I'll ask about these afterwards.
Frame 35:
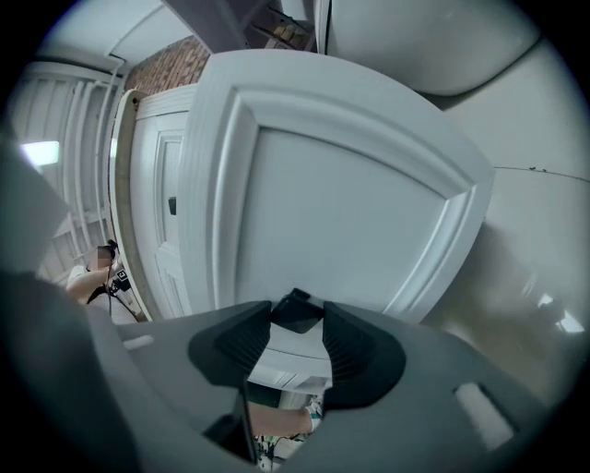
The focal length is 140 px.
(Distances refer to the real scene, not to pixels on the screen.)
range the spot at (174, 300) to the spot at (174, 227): 23.6 cm
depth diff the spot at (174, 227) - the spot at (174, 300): -8.4 cm
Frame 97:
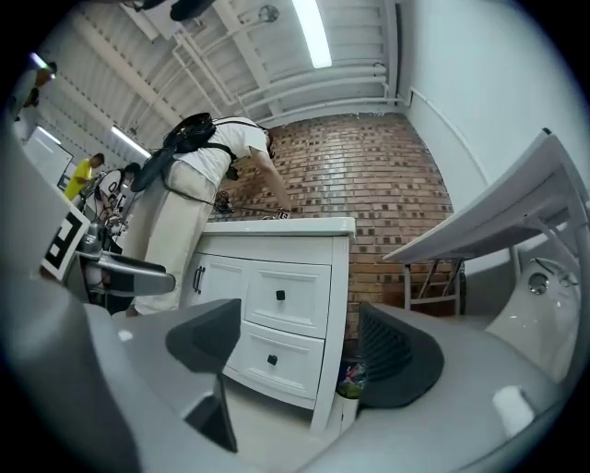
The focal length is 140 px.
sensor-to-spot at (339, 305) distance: 36.1 cm
